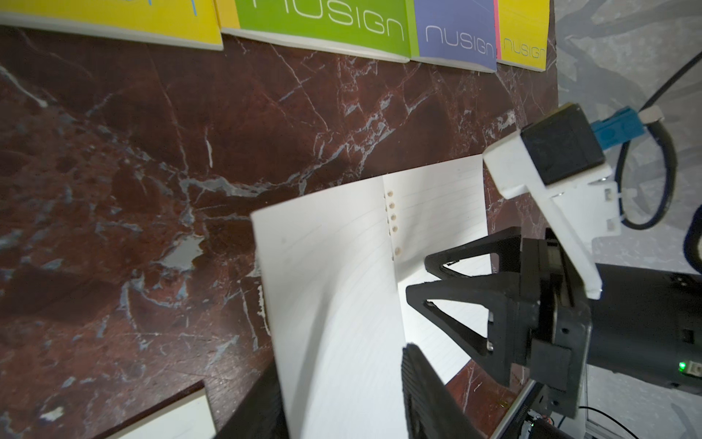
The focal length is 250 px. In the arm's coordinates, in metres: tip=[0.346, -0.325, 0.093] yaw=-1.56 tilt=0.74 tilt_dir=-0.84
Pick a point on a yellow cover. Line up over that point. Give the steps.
Yellow cover: pixel (164, 22)
Spot straight below the gripper: (280, 301)
Gap right in the picture ≈ -0.060 m
Gap up in the picture ≈ 0.139 m
Picture right, in the arm's axes = (cos(yaw), sin(yaw)) = (cos(-1.56), sin(-1.56)) = (0.011, -1.000)
Picture up, in the arm's axes = (-sin(yaw), cos(yaw)) = (1.000, 0.011)
Move = gap right * picture right + gap up * picture up = -0.060 * (0.011, -1.000) + 0.139 * (1.000, 0.011) = (0.138, 0.062) m
New position = tip + move = (0.346, -0.325) + (0.138, 0.062) = (0.484, -0.263) m
Length of the move = sqrt(0.138^2 + 0.062^2) = 0.151 m
Lined up before moving (within 0.02 m)? 0.151 >= 0.02, so no
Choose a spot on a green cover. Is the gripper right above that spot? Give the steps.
Green cover: pixel (352, 22)
Spot straight below the gripper: (280, 301)
Gap right in the picture ≈ 0.044 m
Gap up in the picture ≈ 0.177 m
Picture right, in the arm's axes = (cos(yaw), sin(yaw)) = (cos(-1.56), sin(-1.56)) = (0.011, -1.000)
Picture up, in the arm's axes = (-sin(yaw), cos(yaw)) = (1.000, 0.011)
Move = gap right * picture right + gap up * picture up = 0.044 * (0.011, -1.000) + 0.177 * (1.000, 0.011) = (0.177, -0.042) m
New position = tip + move = (0.346, -0.325) + (0.177, -0.042) = (0.523, -0.367) m
Length of the move = sqrt(0.177^2 + (-0.042)^2) = 0.182 m
Lined up (within 0.02 m)? 0.182 >= 0.02, so no
